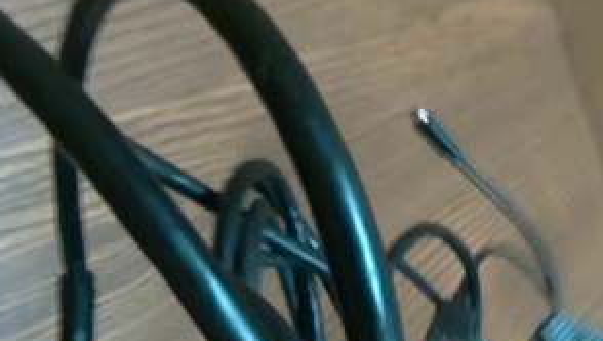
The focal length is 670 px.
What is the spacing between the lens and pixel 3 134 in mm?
366

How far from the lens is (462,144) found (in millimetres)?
634

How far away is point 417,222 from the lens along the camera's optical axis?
0.568 meters

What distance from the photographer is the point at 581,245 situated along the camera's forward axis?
755 millimetres

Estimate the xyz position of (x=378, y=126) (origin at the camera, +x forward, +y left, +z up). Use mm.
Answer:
(559, -66, 36)

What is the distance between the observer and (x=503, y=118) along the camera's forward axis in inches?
27.34

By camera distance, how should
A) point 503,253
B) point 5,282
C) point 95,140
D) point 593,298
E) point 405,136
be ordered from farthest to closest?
1. point 593,298
2. point 503,253
3. point 405,136
4. point 5,282
5. point 95,140

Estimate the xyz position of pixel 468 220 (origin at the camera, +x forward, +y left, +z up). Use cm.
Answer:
(61.8, -15.9, -4.8)

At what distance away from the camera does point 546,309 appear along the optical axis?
0.682 m

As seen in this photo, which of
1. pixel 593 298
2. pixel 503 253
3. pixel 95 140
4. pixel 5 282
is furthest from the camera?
pixel 593 298

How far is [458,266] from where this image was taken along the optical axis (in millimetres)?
596

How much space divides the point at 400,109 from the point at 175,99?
0.220m

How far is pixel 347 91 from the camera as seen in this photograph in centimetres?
54.3

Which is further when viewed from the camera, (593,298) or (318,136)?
(593,298)

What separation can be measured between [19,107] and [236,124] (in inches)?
5.48

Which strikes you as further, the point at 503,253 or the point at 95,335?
the point at 503,253

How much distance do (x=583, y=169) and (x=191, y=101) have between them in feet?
1.792

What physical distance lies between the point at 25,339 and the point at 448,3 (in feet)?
1.614

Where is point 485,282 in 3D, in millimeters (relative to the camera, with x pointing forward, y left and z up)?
(618, -176, -107)

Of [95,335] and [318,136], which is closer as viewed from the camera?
[318,136]

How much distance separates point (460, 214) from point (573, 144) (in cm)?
26.7

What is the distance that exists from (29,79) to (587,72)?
843 mm

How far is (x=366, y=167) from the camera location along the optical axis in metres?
0.540
